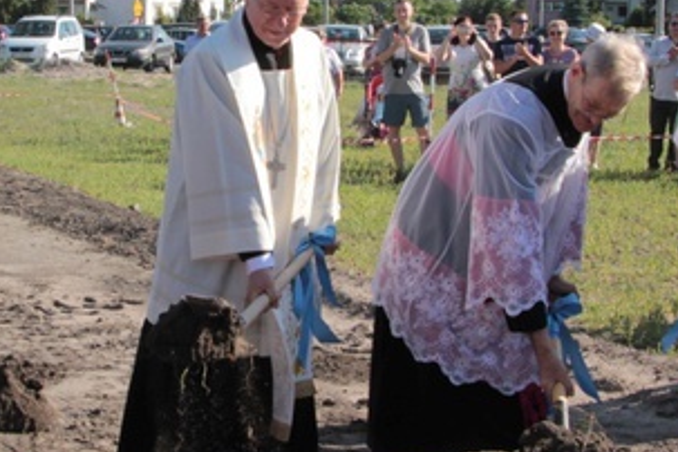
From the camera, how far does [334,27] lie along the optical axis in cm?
3944

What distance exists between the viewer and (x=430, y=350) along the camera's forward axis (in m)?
4.74

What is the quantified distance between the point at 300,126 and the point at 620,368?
3.26 m

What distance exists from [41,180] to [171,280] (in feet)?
31.3

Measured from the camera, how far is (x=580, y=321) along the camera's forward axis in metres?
8.17

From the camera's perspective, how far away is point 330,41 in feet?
122

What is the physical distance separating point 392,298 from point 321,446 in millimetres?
1284

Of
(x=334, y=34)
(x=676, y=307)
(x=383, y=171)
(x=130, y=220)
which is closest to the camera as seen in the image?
(x=676, y=307)

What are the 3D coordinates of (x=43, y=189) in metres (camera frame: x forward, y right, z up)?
(13.13, -2.84, 0.35)

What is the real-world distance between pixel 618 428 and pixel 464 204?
2.07 meters

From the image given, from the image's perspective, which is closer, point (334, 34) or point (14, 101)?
point (14, 101)

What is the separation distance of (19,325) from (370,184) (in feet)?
21.8

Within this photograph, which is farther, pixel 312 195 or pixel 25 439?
pixel 25 439

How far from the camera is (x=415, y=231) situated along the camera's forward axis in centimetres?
474

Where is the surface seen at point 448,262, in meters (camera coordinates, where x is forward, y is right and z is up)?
(4.68, 0.36, -0.12)

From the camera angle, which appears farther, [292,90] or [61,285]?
[61,285]

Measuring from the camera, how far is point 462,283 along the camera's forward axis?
469 centimetres

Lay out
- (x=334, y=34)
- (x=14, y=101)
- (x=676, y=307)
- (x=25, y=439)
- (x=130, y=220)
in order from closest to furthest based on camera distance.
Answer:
1. (x=25, y=439)
2. (x=676, y=307)
3. (x=130, y=220)
4. (x=14, y=101)
5. (x=334, y=34)

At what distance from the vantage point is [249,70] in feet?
14.5

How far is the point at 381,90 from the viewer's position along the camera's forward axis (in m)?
14.6

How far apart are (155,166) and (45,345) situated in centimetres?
847

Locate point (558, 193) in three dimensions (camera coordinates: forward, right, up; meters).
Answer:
(4.56, 0.69, 0.11)

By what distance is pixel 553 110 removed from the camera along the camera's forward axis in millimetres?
4445
